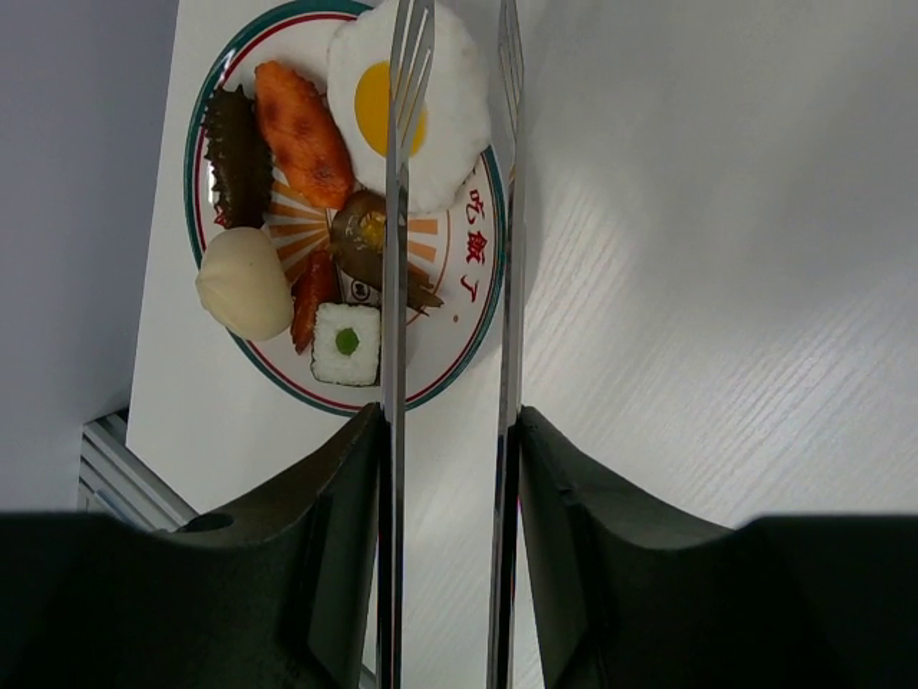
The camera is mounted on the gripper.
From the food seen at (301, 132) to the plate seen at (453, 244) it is 8.9 cm.
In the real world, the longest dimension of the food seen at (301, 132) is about 7.4 cm.
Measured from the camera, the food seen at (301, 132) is 26.3 cm away.
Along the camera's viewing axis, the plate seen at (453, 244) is 26.3 cm out.
